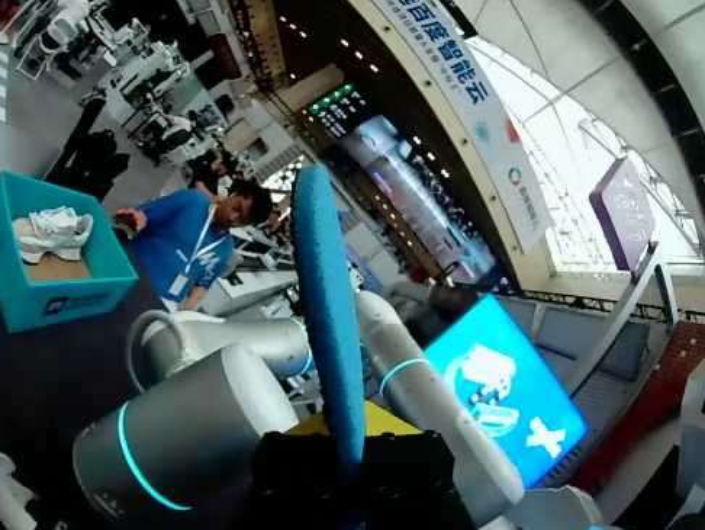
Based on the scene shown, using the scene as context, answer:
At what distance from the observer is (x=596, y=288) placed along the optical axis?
4279 mm

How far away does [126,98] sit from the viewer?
387.9cm

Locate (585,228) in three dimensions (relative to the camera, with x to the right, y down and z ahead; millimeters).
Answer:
(4924, -862, 5120)

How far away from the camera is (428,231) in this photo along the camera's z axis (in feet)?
21.341

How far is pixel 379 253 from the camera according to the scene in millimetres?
6712

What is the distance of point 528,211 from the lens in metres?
5.859

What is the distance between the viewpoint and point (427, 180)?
6550mm

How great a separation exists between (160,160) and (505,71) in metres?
7.515

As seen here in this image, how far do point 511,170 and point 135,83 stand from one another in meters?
7.707

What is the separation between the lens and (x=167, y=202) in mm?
1232

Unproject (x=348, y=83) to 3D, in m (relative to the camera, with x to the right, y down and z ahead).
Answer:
(-0.101, -4.441, 6.568)

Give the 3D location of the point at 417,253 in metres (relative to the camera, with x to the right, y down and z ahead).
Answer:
(1.424, -0.264, 6.688)

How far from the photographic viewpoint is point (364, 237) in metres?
6.736

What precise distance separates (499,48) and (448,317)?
6443 mm

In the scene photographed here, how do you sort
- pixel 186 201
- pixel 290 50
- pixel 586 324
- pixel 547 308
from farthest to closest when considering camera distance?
pixel 290 50
pixel 547 308
pixel 586 324
pixel 186 201

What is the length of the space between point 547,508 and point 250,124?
7.868 metres

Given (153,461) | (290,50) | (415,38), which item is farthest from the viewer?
(290,50)

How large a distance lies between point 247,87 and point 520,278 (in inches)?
311.07

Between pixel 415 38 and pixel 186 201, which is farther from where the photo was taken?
pixel 415 38

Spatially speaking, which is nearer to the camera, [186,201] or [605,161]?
[186,201]

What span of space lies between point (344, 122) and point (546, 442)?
6978 mm

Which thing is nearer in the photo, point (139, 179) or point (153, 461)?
point (153, 461)

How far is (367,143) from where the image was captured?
21.602ft
